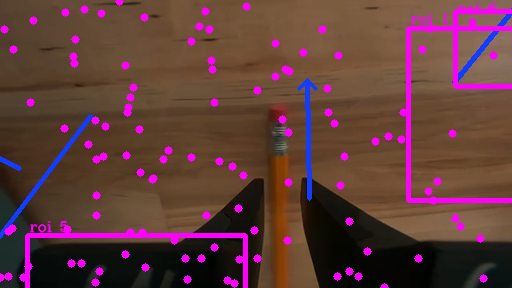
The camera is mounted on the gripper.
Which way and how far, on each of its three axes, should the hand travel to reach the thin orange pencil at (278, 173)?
left 3 mm / up 4 mm / forward 6 mm
